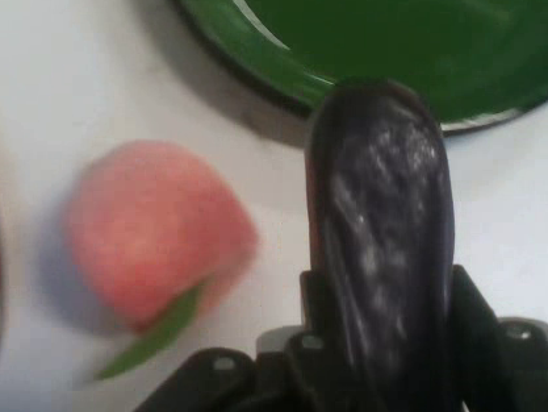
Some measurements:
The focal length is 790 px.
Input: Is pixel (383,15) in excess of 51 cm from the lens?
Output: No.
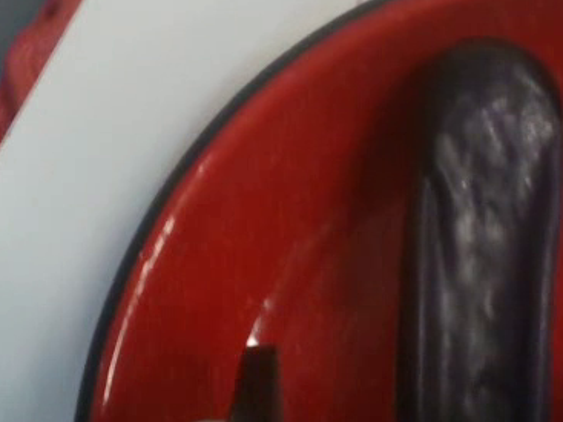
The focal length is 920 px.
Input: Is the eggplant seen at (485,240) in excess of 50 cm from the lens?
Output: No.
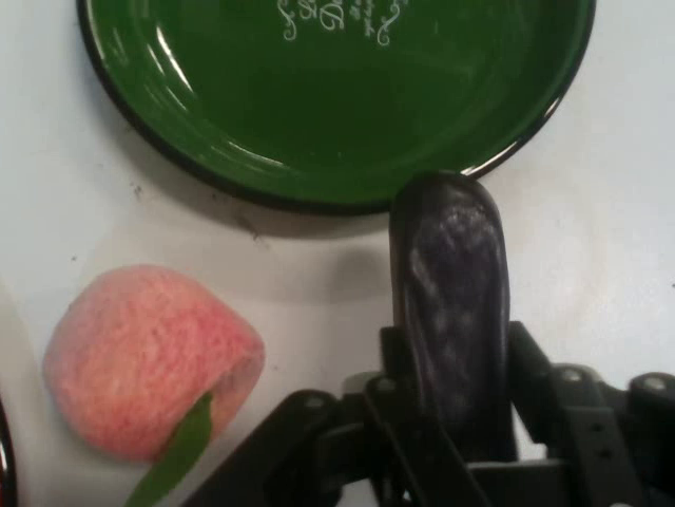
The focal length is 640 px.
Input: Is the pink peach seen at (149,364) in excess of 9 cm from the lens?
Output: Yes.
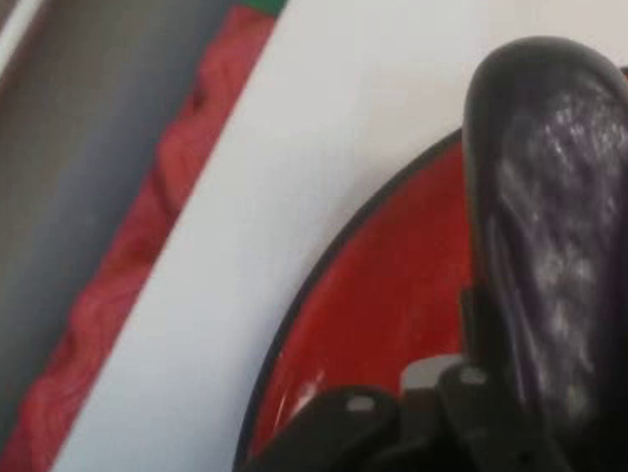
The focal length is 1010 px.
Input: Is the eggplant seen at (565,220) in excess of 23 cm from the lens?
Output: No.
